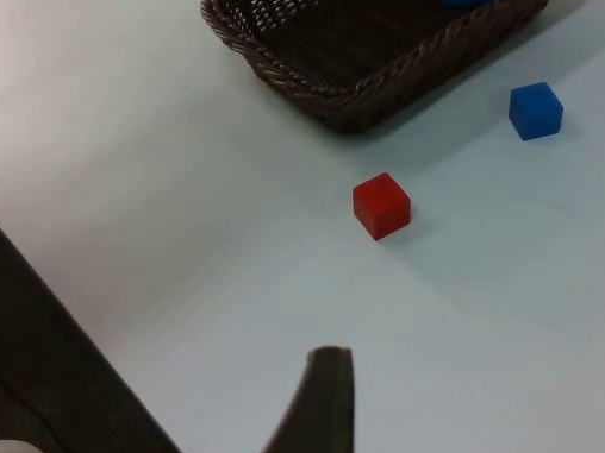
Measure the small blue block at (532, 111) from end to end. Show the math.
True size ≈ 3.8 cm
Edges: (510, 117), (561, 104)
Size in pixels = √((561 - 510)² + (117 - 104)²) = 53 px
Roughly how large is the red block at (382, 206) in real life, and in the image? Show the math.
True size ≈ 3.8 cm
Edges: (368, 181), (395, 230)
Size in pixels = √((395 - 368)² + (230 - 181)²) = 56 px
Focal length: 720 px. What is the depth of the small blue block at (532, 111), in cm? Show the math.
Distance = focal length × true size / size in pixels = 720 × 3.8 / 53 = 51.6 cm
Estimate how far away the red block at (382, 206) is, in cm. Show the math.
Distance = focal length × true size / size in pixels = 720 × 3.8 / 56 = 48.9 cm
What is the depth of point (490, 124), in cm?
56.2
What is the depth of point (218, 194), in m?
0.542
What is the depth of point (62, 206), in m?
0.550
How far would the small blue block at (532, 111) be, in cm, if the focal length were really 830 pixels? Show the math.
Distance = focal length × true size / size in pixels = 830 × 3.8 / 53 = 59.5 cm
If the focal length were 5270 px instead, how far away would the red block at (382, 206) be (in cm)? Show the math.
Distance = focal length × true size / size in pixels = 5270 × 3.8 / 56 = 357.6 cm
